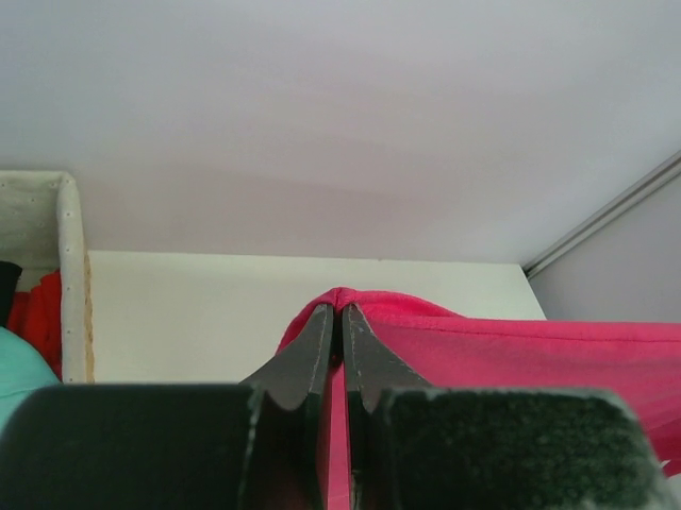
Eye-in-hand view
Operator: Checking: how far is the pink cloth at (500,351) from my camera right now? Answer in cm.
Robot: About 20.1 centimeters.
Operator: If I'm looking through this camera, how far away is the spot at (587,56)? Answer in cm.
Robot: About 51.5 centimeters.
Operator: the camera and the spot at (137,247) more than 40 centimeters apart? (Y/N)
Robot: Y.
Operator: distance from the pink cloth at (500,351) to the spot at (587,56)? Answer in cm.
Robot: About 49.1 centimeters.
Operator: What's the camera depth reading for the spot at (111,340)? Answer in cm.
Robot: About 57.2 centimeters.
